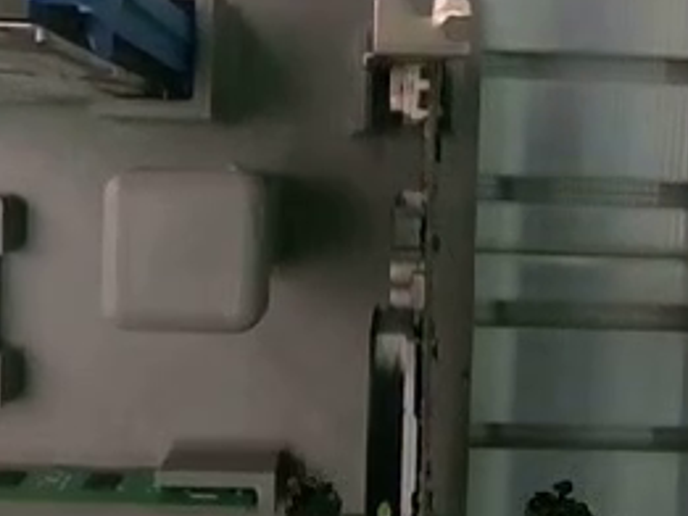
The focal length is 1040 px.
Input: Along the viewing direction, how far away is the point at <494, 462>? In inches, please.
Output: roughly 13.3 in
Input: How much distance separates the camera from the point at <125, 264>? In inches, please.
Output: roughly 7.4 in
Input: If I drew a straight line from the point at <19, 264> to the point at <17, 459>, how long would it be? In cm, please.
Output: roughly 6.2 cm
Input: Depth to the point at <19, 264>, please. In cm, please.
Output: roughly 32.9 cm
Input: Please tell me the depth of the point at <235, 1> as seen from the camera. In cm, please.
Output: roughly 32.2 cm
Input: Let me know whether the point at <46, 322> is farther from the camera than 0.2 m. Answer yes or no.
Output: yes
